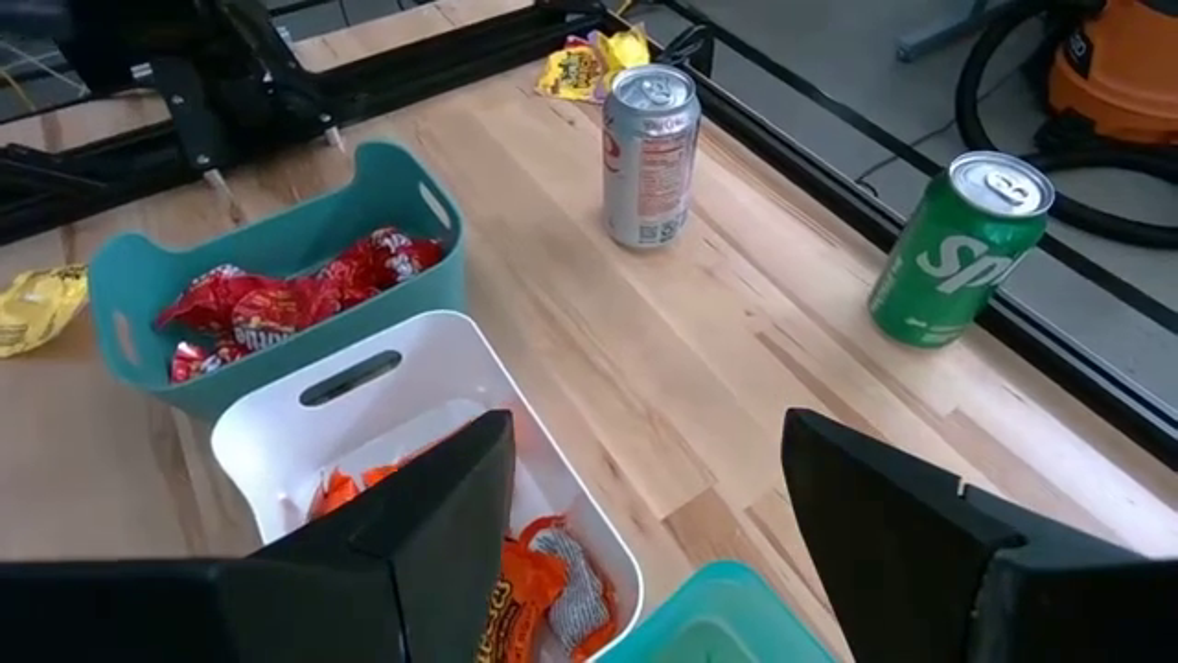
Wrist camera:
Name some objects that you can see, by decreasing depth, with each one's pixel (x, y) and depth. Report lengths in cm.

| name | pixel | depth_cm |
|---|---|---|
| orange vacuum cleaner | [1105, 72] | 169.6 |
| yellow candy bag | [584, 70] | 59.5 |
| yellow candy bag | [37, 306] | 41.6 |
| red candy bag | [400, 256] | 40.8 |
| red candy bag | [350, 279] | 40.5 |
| red candy bag | [207, 306] | 37.8 |
| red candy bag | [265, 315] | 37.6 |
| silver soda can | [652, 113] | 37.5 |
| red candy bag | [229, 350] | 37.4 |
| turquoise plastic container | [131, 279] | 37.0 |
| red candy bag | [188, 360] | 36.6 |
| green soda can | [980, 218] | 32.1 |
| white plastic bin | [277, 450] | 31.9 |
| turquoise plastic container | [726, 612] | 29.6 |
| orange candy bag | [529, 582] | 29.1 |
| orange candy bag | [582, 616] | 28.3 |

